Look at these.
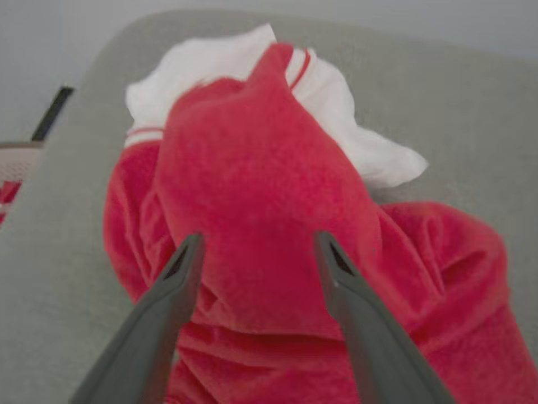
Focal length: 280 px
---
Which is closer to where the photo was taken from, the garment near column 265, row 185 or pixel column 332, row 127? garment near column 265, row 185
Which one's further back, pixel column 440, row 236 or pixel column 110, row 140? pixel column 110, row 140
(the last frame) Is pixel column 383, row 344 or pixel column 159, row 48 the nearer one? pixel column 383, row 344
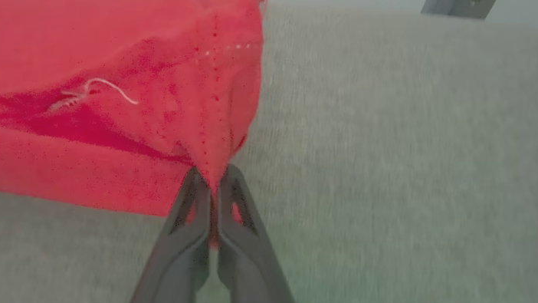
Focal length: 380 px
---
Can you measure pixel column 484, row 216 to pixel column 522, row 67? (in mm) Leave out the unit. 114
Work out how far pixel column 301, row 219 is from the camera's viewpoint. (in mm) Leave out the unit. 174
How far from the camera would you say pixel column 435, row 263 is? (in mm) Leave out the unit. 172
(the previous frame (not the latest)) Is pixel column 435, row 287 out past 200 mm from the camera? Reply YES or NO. NO
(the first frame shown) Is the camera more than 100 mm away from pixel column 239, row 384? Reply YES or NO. YES
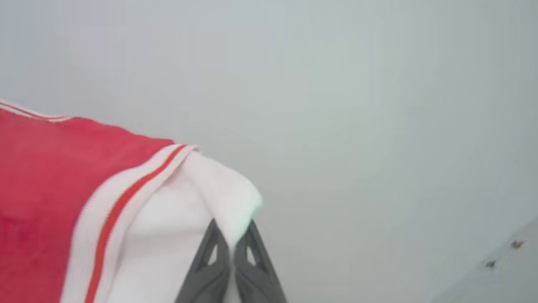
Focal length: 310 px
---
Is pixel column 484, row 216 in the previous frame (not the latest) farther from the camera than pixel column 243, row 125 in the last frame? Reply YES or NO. NO
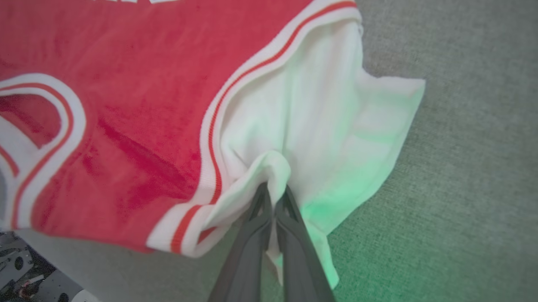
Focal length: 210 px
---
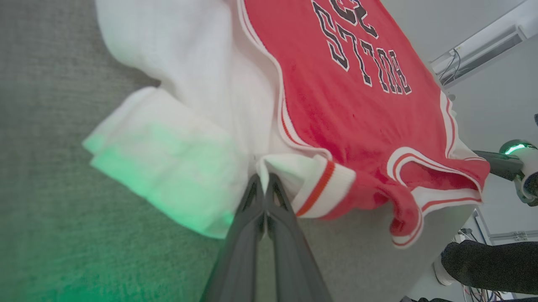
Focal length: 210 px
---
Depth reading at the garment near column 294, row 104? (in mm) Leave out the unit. 152
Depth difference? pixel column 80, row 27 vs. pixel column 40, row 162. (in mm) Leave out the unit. 21
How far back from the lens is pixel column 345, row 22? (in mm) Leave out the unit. 235
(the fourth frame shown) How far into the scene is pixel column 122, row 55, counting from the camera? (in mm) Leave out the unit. 130
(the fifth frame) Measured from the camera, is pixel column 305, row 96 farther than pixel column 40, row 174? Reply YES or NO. YES
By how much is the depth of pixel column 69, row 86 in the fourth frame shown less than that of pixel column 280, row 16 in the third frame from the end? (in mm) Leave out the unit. 105
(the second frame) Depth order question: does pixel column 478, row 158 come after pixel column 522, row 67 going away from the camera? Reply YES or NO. NO
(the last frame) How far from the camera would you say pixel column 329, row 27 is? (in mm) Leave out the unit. 213
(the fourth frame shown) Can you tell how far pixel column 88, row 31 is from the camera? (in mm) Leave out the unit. 137
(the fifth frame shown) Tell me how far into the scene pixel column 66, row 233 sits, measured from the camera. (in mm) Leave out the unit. 71
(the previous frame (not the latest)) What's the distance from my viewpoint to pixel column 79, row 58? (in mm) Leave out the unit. 135
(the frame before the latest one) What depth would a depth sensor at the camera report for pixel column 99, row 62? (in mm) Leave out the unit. 132
